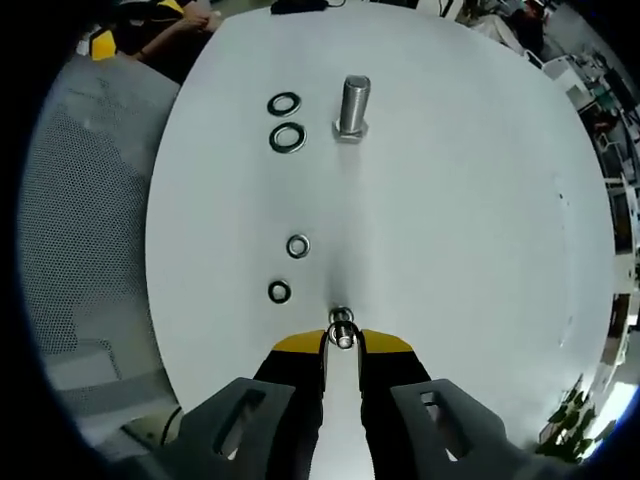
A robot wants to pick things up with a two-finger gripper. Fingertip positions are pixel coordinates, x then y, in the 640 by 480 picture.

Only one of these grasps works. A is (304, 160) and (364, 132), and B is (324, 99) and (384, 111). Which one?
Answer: B

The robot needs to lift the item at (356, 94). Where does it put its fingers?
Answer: [[328, 104], [378, 113]]

